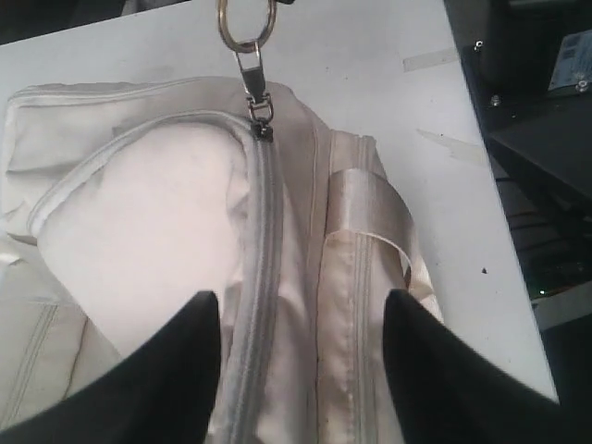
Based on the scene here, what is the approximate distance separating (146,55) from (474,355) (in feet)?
1.908

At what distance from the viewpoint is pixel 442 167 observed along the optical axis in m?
0.386

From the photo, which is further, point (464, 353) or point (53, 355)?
point (53, 355)

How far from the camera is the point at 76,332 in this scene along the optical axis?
341 millimetres

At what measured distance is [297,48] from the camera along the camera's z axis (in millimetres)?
508

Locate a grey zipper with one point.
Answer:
(261, 278)

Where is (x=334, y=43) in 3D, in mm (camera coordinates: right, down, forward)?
(43, -170, 494)

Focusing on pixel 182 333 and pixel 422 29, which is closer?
pixel 182 333

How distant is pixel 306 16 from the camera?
1.744 feet

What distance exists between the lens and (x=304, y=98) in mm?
465

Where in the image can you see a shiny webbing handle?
(370, 208)

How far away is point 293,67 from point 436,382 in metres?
0.449

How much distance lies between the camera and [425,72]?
1.451ft

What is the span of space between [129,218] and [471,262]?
245 millimetres

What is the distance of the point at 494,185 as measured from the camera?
36.6 cm

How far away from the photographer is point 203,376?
100 millimetres

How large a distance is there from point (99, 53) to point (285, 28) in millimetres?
262

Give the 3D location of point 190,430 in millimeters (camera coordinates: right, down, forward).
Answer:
(-21, 45, 91)

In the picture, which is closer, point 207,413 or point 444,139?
point 207,413
